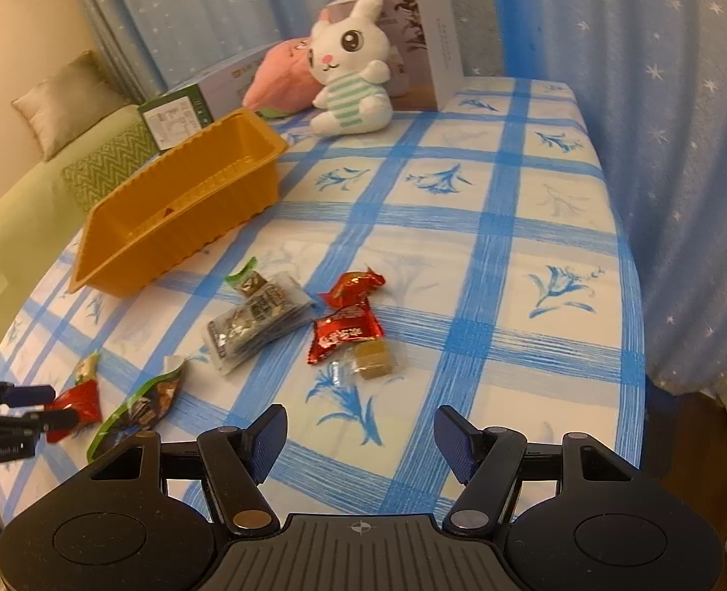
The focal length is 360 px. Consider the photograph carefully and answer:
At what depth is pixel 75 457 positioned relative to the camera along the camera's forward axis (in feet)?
0.771

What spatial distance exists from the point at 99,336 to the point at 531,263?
0.428 m

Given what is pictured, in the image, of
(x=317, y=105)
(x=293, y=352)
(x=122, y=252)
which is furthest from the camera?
(x=317, y=105)

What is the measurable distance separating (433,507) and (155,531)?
6.13 inches

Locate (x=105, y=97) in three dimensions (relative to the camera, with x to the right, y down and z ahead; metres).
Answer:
(-1.096, -0.877, 1.137)

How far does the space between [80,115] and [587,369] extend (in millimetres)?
1761

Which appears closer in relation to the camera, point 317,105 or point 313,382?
point 313,382

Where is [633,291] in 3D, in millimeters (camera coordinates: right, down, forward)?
(194, -7, 216)

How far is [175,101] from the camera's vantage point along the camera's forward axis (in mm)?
537

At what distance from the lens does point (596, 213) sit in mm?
270

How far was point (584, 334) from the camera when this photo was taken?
206 mm

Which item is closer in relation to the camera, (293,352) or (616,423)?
(616,423)

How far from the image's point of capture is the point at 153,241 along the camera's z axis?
324 mm

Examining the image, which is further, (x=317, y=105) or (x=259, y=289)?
(x=317, y=105)

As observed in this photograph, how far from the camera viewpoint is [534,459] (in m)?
0.078

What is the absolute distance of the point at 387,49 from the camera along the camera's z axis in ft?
1.255

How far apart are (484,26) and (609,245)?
0.494 metres

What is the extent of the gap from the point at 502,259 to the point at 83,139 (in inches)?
63.03

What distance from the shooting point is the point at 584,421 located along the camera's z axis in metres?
0.172

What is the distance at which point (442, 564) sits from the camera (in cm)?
4.4

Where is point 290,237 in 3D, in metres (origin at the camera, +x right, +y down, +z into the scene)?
(-0.069, -0.055, 0.346)

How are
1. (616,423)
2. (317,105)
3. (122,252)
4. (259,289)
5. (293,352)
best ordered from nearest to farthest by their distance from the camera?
(616,423), (293,352), (259,289), (122,252), (317,105)

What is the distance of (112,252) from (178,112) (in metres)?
0.312
